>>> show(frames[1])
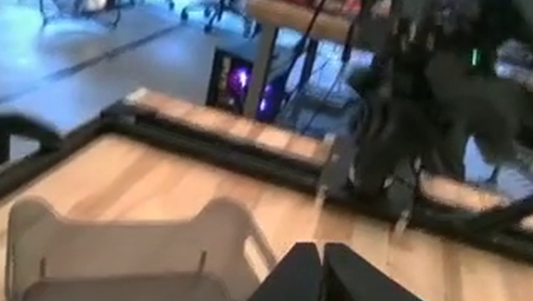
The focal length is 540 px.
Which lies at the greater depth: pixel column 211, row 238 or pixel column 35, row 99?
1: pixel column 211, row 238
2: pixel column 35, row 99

2

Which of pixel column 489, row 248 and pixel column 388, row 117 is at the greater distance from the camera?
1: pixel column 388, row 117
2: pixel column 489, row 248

2

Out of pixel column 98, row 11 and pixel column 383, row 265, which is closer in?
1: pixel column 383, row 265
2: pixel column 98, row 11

1

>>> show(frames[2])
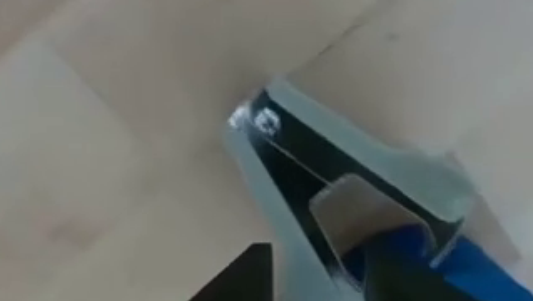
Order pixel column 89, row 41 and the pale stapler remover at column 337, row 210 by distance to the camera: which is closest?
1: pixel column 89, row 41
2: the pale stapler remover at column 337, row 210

1

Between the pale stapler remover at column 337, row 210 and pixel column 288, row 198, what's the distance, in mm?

23 mm

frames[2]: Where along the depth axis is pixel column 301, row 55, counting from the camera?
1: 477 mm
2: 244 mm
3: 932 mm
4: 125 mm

4

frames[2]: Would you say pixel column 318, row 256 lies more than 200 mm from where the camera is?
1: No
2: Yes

1

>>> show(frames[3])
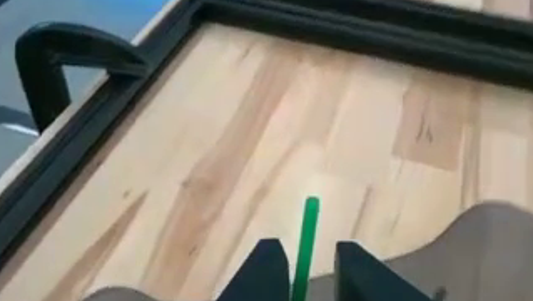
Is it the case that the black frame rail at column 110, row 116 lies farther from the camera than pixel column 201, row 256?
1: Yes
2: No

1

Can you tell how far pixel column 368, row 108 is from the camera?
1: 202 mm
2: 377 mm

2

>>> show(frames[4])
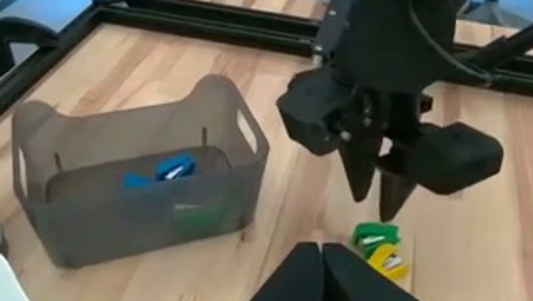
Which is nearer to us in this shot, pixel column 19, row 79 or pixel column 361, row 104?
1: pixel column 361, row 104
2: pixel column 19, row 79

1

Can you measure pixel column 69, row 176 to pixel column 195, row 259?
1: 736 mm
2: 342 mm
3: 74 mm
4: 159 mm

4

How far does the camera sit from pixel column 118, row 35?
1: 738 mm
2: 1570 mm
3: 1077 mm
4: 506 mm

1

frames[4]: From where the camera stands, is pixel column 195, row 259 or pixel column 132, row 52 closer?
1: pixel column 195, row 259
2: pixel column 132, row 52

1

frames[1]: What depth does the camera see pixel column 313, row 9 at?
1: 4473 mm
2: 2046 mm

2

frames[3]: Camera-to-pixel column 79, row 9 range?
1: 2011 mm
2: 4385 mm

1

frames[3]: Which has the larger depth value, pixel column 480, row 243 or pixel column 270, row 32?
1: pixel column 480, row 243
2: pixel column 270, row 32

2

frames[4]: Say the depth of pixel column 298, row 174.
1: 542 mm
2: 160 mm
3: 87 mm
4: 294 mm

1

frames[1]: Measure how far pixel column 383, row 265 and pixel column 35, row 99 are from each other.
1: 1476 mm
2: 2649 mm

2

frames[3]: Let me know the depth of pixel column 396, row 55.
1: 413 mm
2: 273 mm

1

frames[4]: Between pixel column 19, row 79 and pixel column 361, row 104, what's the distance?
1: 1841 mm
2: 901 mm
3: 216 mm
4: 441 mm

4

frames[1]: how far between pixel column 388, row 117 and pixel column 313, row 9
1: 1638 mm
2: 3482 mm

1

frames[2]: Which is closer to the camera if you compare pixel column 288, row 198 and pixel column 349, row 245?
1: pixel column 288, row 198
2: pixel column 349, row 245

1

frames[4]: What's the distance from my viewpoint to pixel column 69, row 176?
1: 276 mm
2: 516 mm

2

